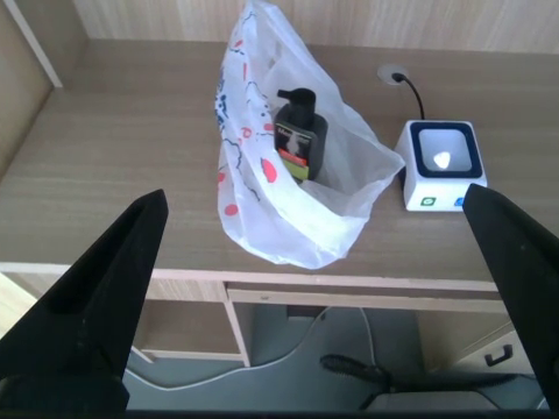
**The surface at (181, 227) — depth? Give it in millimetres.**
Roughly 490 mm from the viewpoint.

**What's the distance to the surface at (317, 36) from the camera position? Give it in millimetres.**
About 703 mm from the camera.

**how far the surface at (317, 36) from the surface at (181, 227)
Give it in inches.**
I'd say 17.3 in.

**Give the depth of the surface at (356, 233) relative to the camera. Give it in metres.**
It's roughly 0.415 m from the lens.

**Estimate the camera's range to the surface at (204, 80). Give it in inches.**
Its depth is about 25.9 in.

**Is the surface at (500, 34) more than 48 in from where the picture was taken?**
no

